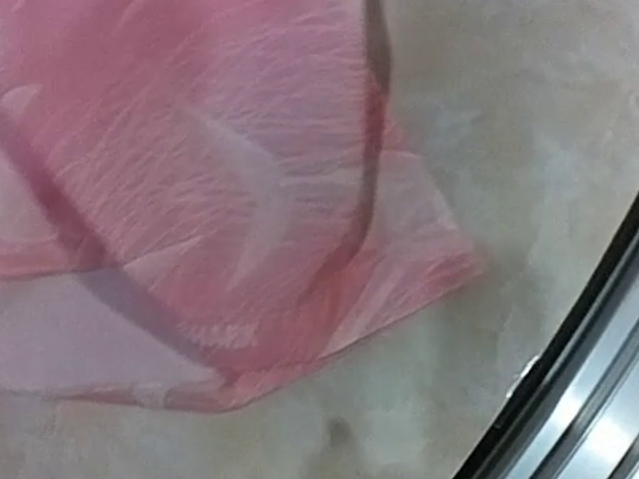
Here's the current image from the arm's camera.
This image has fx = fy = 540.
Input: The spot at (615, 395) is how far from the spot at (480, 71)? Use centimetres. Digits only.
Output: 13.0
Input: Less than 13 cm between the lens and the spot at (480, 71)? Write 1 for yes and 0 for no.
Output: 0
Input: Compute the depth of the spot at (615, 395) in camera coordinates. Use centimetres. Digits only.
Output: 17.5
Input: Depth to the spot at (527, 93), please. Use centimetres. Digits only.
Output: 17.9
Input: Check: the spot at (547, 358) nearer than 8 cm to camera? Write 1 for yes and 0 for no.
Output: 0
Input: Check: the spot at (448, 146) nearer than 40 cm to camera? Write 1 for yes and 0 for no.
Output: 1
